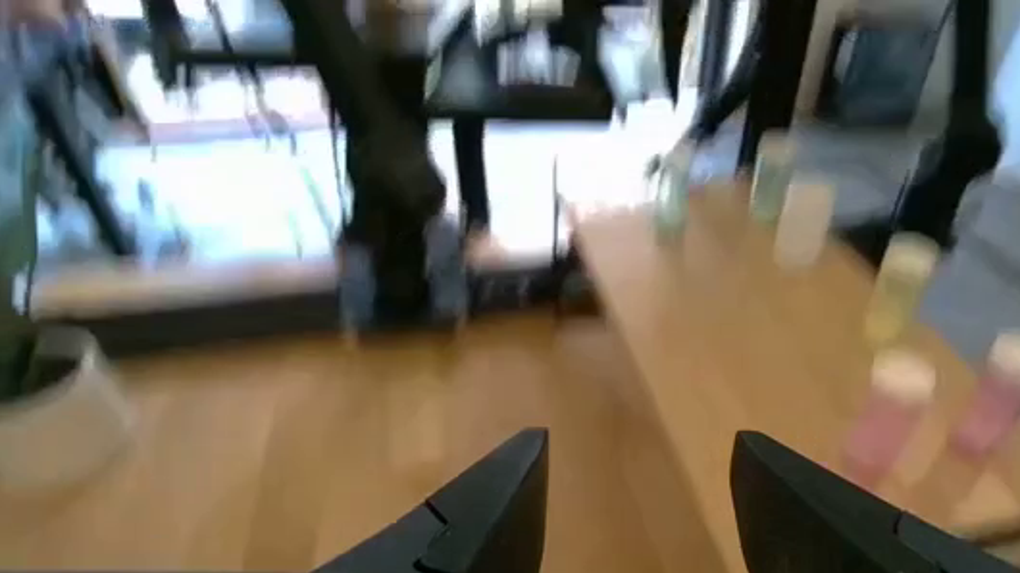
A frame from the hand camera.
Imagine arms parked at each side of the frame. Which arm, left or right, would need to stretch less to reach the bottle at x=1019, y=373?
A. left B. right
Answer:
B.
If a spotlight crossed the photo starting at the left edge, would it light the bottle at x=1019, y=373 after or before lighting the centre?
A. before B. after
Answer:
B.
